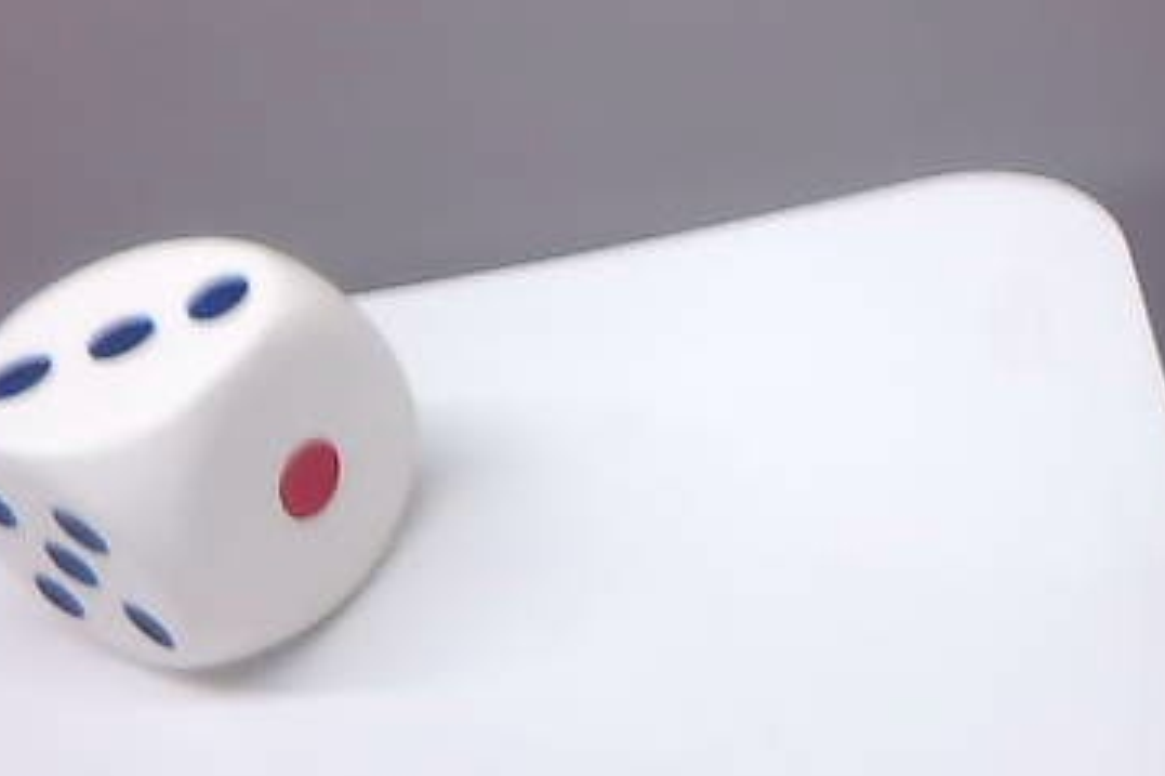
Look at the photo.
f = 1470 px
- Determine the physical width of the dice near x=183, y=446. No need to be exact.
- My estimate is 11 cm.
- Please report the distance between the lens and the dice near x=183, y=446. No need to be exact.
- The depth is 33 cm.
